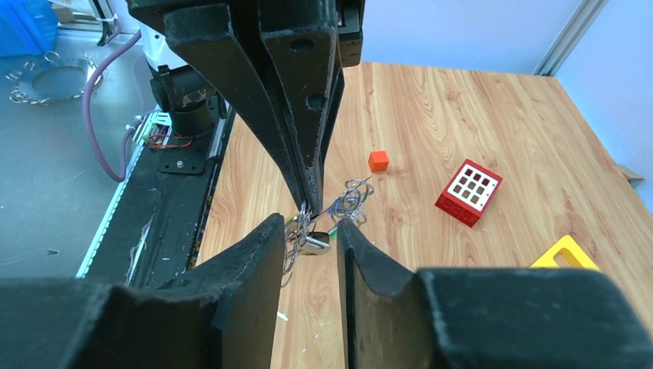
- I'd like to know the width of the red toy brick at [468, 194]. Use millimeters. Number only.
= 63
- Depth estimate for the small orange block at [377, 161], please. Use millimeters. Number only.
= 533
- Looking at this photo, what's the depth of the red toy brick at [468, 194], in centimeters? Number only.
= 49.4
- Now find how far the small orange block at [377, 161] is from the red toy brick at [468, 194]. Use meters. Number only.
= 0.146
